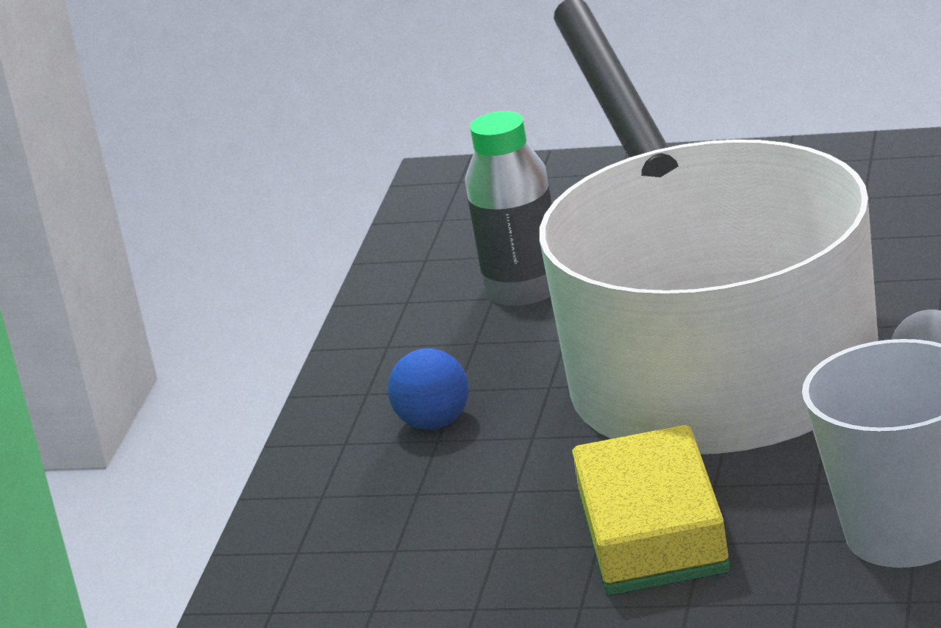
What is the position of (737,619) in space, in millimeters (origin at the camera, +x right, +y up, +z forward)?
(123, -140, 1285)

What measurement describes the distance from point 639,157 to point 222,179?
2.188m

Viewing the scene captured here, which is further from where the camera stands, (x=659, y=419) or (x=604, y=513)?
(x=659, y=419)

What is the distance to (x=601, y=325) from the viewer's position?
140.2 centimetres

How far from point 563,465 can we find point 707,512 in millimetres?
133

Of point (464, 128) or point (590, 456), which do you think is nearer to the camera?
point (590, 456)

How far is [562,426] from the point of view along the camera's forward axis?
1.462m

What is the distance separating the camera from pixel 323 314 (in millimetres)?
3279

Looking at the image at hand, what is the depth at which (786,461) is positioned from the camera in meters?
1.397

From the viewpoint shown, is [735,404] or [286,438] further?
[286,438]

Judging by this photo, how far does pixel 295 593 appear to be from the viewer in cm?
136.2

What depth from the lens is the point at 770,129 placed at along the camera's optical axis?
3527 mm

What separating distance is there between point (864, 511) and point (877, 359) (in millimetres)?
79

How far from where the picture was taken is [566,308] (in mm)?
1424

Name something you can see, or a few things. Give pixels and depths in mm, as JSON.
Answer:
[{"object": "pot", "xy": [698, 240], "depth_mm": 1538}, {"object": "bottle", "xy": [507, 209], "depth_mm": 1557}]

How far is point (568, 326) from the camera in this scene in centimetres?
143.1

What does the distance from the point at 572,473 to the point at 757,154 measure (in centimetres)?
21.4

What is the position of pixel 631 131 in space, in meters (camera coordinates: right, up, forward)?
(0.089, 0.100, 1.534)
